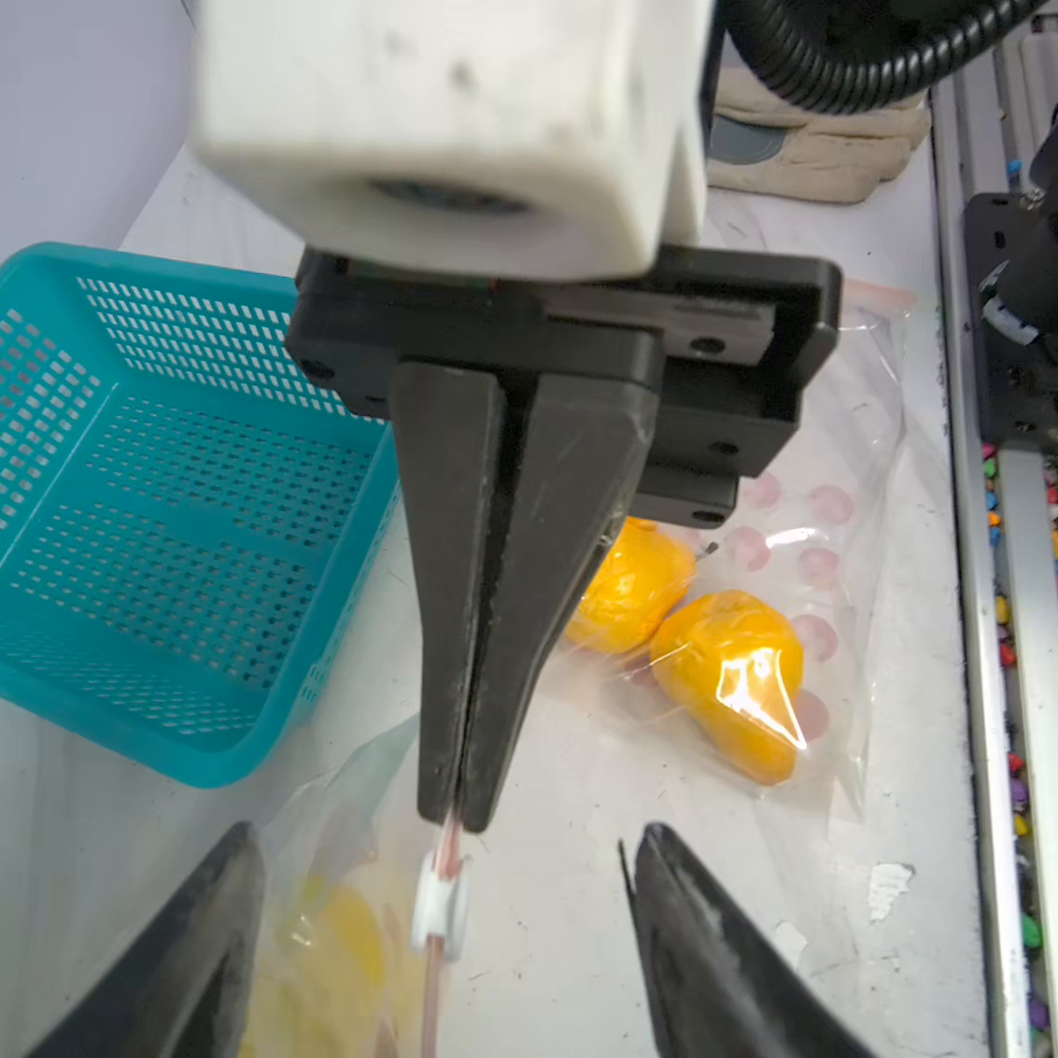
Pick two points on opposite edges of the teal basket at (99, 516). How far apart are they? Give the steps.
Actual size ≈ 26.2 cm
Opposite edges: (11, 701), (221, 268)
Size in the image = √((221 - 11)² + (701 - 268)²) = 481 px
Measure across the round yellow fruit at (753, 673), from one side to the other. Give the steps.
Actual size ≈ 6.0 cm
Opposite edges: (700, 724), (796, 633)
Size in the image = √((796 - 700)² + (724 - 633)²) = 132 px
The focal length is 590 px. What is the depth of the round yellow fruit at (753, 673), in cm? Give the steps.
Distance from the camera = focal length · actual size / size in the image = 590 · 6.0 / 132 = 26.8 cm
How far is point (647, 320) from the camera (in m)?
0.11
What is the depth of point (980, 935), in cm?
27.0
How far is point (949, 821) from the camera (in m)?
0.29
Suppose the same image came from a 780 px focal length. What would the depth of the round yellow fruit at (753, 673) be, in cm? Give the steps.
Distance from the camera = focal length · actual size / size in the image = 780 · 6.0 / 132 = 35.5 cm
